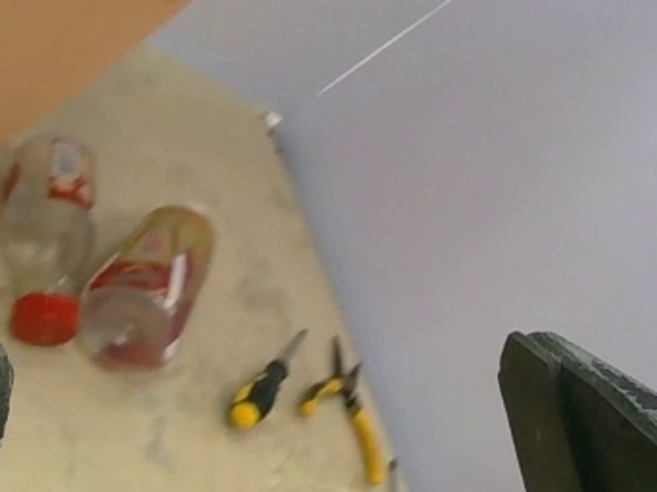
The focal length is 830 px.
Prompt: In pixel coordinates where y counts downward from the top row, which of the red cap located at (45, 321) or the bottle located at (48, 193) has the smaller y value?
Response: The bottle.

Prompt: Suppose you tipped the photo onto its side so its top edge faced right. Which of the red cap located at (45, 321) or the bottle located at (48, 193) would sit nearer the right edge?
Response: The bottle.

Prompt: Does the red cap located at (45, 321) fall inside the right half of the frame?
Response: No.

